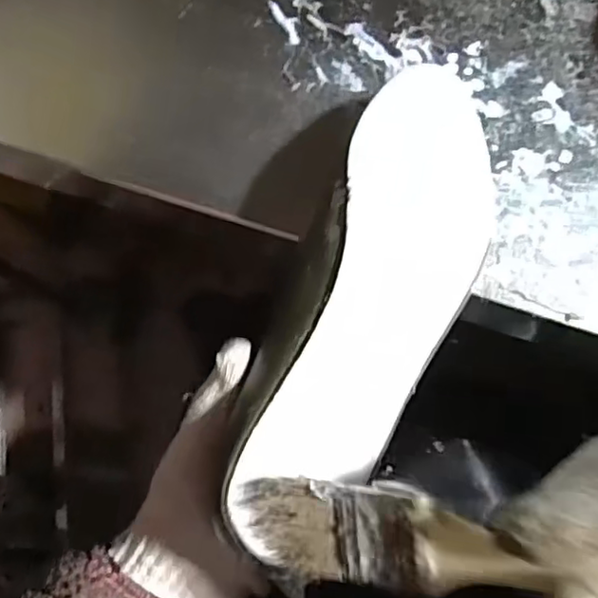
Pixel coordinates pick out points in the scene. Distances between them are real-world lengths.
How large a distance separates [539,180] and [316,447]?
212 mm

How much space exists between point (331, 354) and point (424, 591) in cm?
10.2

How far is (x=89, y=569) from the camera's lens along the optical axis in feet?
0.964

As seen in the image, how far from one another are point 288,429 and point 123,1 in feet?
2.103

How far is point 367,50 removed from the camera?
389 millimetres

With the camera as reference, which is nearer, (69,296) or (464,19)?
(464,19)

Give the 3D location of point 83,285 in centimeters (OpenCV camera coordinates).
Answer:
(-37.6, -2.4, 107.0)

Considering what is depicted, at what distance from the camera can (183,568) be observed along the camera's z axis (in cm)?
30.0

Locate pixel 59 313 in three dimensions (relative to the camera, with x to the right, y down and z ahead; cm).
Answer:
(-41.9, 2.6, 107.6)

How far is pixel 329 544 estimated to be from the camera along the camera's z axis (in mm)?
221

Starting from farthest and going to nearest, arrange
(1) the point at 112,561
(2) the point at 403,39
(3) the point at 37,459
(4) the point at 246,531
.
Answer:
(3) the point at 37,459 > (2) the point at 403,39 > (1) the point at 112,561 > (4) the point at 246,531

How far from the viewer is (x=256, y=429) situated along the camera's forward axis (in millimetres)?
255

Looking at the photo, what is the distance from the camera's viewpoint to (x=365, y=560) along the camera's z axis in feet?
0.702

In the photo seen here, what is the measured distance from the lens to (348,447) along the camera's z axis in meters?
0.262

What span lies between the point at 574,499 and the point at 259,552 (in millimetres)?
124

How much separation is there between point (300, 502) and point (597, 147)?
27.9 centimetres

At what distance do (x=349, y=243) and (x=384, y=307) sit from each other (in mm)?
33

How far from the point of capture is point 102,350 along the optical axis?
1036mm

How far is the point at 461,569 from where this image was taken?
19.4cm

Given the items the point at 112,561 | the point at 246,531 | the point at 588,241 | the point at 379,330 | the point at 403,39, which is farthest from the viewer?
the point at 403,39

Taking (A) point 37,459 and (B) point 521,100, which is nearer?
(B) point 521,100

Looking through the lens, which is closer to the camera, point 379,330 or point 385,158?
point 379,330

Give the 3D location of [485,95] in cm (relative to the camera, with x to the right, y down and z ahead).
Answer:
(11.4, -12.5, 37.7)
